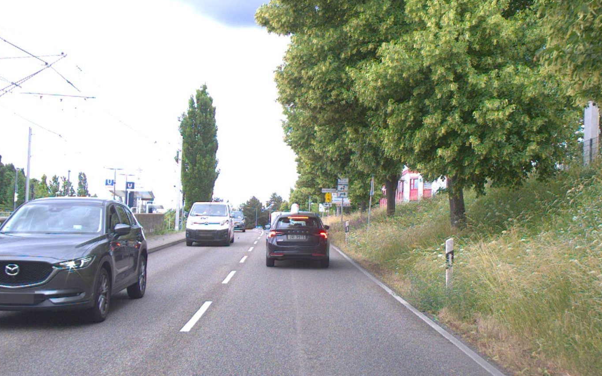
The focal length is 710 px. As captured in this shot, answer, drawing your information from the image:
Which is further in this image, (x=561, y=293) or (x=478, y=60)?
(x=478, y=60)

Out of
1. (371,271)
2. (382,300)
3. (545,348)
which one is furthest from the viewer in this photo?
(371,271)

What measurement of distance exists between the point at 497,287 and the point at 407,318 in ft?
5.77

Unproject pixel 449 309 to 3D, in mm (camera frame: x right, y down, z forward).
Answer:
(2276, 1772, 10808)

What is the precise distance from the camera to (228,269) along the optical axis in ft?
61.1

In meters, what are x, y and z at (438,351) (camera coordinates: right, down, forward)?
(1.55, 1.76, 7.95)

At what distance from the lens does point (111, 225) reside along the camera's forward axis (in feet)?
39.7

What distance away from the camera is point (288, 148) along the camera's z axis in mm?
35636

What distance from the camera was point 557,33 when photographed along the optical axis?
812cm

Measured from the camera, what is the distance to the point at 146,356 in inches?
294

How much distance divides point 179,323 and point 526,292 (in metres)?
4.64

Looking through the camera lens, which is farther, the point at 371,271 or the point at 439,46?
the point at 371,271

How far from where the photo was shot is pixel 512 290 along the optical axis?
8576mm

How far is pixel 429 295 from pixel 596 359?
4743 mm

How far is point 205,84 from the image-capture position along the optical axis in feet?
212

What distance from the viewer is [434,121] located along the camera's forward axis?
49.8 feet

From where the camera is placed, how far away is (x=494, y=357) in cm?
760

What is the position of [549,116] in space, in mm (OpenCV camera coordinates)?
(5276, -1440, 15030)

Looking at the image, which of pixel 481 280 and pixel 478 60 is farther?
pixel 478 60

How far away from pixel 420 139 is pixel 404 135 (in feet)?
2.36

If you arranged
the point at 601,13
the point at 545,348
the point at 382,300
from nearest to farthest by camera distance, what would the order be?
the point at 601,13
the point at 545,348
the point at 382,300

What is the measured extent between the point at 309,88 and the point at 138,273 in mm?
8344

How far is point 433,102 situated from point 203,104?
163ft
